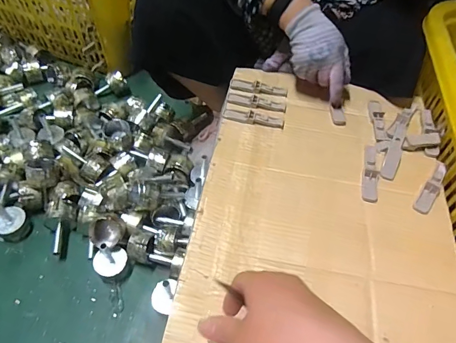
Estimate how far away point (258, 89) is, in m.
0.641
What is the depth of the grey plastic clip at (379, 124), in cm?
61.3
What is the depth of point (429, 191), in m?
0.529
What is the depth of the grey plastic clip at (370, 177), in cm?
54.8
